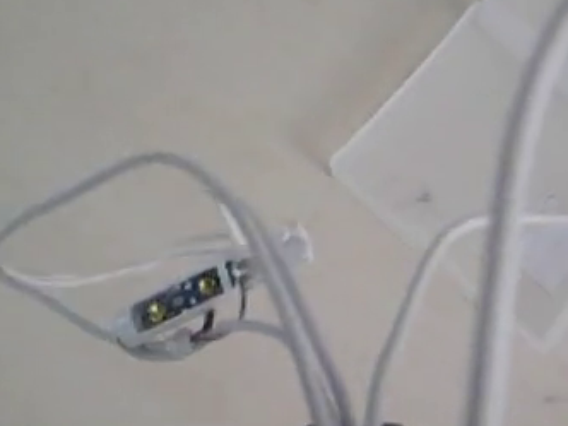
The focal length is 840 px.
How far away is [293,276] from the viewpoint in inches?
13.15

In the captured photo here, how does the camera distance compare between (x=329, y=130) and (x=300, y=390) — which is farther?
(x=329, y=130)

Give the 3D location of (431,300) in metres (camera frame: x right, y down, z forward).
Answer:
(0.059, 0.035, 0.331)

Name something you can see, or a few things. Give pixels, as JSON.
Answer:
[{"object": "inline remote", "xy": [183, 303]}]

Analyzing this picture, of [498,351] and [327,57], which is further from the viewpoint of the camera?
[327,57]

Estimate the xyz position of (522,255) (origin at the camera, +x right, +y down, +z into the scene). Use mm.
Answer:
(96, 17, 333)

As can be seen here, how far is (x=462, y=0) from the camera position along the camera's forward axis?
0.364m

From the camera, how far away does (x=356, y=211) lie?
0.341 metres

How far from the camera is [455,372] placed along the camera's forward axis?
322 mm

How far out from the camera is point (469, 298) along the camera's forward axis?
330 mm

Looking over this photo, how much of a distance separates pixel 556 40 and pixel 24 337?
0.249 metres

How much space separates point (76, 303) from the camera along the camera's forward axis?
1.108ft

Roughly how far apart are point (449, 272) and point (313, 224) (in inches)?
2.28

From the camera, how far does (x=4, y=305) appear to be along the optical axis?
0.338 metres

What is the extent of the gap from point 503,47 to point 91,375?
21.6 cm

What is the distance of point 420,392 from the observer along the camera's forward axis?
0.321 metres

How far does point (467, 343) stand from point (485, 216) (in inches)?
2.06
